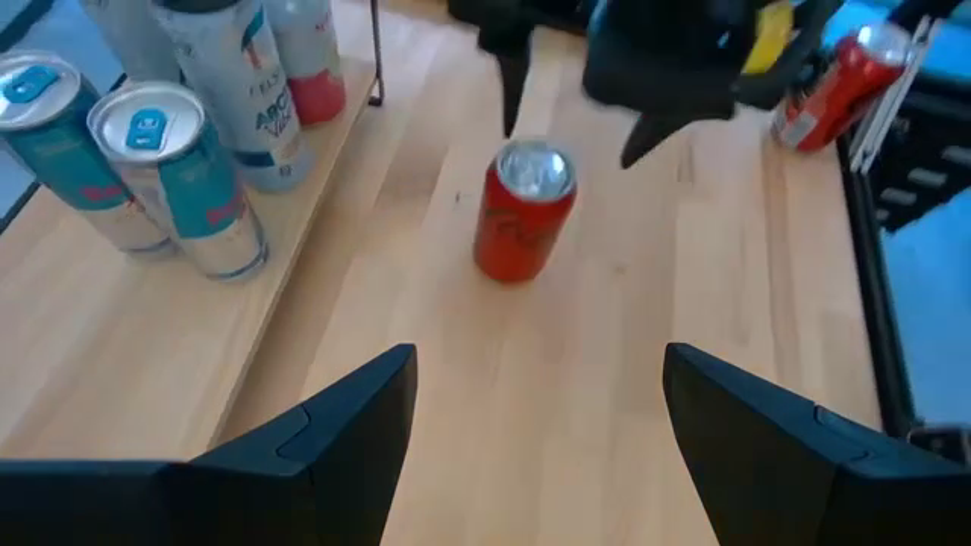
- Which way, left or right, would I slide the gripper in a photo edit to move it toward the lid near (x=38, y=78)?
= left
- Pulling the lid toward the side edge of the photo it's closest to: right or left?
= left
